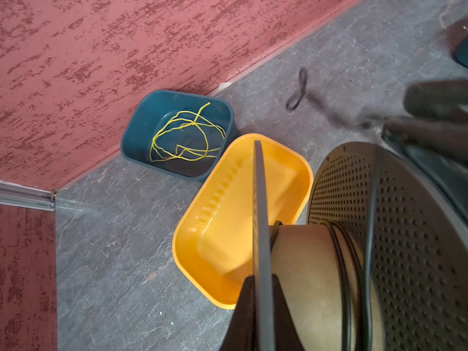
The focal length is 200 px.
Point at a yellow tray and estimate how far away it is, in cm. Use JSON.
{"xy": [225, 213], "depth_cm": 38.4}
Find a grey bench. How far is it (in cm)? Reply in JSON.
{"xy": [118, 243], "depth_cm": 43.0}
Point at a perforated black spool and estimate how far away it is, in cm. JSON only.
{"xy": [407, 243], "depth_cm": 8.4}
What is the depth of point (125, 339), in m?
0.36
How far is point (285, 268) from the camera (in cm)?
10.8
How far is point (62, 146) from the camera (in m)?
0.46
